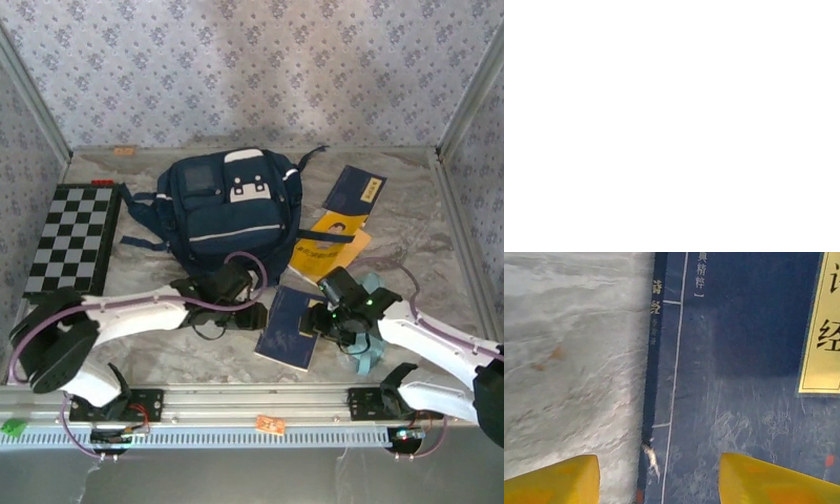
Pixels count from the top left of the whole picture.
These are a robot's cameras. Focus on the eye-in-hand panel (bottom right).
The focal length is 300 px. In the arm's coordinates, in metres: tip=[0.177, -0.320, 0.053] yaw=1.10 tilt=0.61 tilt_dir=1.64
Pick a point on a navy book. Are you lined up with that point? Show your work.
Navy book: pixel (749, 366)
Going straight down, the gripper lands at: (612, 432)
Error right in the picture ≈ 0.065 m
Error up in the picture ≈ 0.023 m
Picture right, in the arm's axes = (cos(yaw), sin(yaw)) = (cos(1.10), sin(1.10)) = (0.454, 0.891)
Picture up, in the arm's axes = (-sin(yaw), cos(yaw)) = (-0.891, 0.454)
Move = error right × picture right + error up × picture up = 0.065 × (0.454, 0.891) + 0.023 × (-0.891, 0.454) = (0.009, 0.068) m
Goal = tip + move = (0.177, -0.320) + (0.009, 0.068) = (0.186, -0.252) m
Distance to move = √(0.009² + 0.068²) = 0.069 m
Lined up (within 0.02 m)? 0.069 ≥ 0.02, so no
